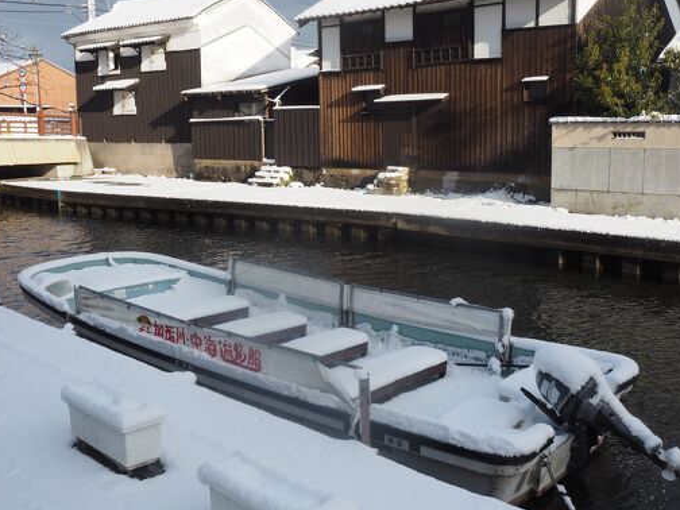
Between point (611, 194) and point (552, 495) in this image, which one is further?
point (611, 194)

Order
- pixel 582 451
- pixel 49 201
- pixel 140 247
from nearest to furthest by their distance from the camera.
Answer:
1. pixel 582 451
2. pixel 140 247
3. pixel 49 201

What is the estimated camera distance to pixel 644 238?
1528 cm

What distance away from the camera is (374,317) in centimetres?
963

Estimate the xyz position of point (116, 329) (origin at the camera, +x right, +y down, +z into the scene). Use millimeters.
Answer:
(-3010, 1008, 9650)

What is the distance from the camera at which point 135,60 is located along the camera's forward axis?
36.2 m

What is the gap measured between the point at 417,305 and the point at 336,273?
28.1ft

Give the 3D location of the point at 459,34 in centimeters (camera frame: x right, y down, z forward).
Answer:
(412, -762, 2421)

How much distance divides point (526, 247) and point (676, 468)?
454 inches

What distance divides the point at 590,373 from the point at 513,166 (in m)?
17.8

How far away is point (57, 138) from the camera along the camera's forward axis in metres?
35.2

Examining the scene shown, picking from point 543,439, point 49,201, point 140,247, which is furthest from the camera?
point 49,201

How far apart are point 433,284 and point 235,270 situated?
5.82m

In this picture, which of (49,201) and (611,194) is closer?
(611,194)

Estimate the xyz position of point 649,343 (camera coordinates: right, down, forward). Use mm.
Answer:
(5164, 1474, 11698)

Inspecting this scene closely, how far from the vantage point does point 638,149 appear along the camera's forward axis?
18360 mm

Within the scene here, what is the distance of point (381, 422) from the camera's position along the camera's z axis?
679 centimetres

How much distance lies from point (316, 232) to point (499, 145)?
7.02m

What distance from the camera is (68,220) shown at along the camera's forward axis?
27174mm

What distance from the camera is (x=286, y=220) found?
2244 centimetres

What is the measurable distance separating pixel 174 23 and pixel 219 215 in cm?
1409

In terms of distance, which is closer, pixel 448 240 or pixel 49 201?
pixel 448 240

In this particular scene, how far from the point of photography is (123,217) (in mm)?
27195
